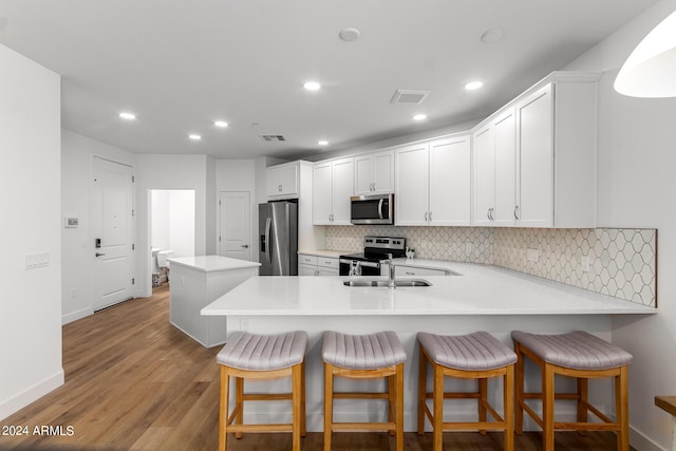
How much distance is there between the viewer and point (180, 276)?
12.6 ft

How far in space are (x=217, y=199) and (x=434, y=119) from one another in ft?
13.4

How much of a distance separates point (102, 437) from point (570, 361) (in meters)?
2.79

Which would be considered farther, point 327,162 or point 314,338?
point 327,162

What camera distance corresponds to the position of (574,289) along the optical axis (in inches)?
87.0

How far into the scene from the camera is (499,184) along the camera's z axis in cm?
280

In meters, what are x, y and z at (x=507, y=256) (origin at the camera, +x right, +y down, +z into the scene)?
(1.80, 0.32, 3.31)

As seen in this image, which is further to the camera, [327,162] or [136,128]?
[327,162]

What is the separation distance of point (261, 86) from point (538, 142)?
7.42ft

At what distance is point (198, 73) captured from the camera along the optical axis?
8.24ft

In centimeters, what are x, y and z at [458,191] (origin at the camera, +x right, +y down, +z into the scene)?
(134, -37, 346)

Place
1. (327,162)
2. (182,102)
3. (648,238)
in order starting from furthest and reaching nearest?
(327,162) > (182,102) > (648,238)

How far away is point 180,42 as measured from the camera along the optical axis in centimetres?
207

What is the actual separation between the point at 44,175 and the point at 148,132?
6.35 feet

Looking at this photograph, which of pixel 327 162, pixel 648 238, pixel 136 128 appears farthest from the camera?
pixel 327 162

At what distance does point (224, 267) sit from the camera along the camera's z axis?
3.43 m

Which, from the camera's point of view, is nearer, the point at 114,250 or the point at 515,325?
the point at 515,325

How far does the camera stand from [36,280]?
237 centimetres

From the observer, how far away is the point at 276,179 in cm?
546

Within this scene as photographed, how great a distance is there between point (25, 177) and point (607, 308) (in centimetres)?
391

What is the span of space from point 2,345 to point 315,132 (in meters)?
3.53

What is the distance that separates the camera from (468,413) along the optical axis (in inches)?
81.1

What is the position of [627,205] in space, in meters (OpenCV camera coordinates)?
(1.76, -0.12, 1.90)
